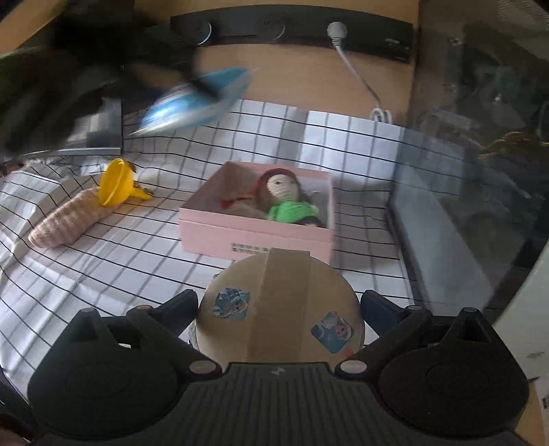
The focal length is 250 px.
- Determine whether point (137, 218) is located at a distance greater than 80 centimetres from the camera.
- No.
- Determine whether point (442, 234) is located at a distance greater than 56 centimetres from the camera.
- No.
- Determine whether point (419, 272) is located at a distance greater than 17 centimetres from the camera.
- Yes.
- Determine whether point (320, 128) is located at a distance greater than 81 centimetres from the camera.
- No.
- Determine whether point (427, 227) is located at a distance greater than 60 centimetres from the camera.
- No.
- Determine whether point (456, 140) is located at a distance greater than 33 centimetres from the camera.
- No.
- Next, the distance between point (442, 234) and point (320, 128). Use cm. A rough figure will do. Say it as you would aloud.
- Thirty-one centimetres.
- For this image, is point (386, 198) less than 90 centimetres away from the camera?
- Yes.
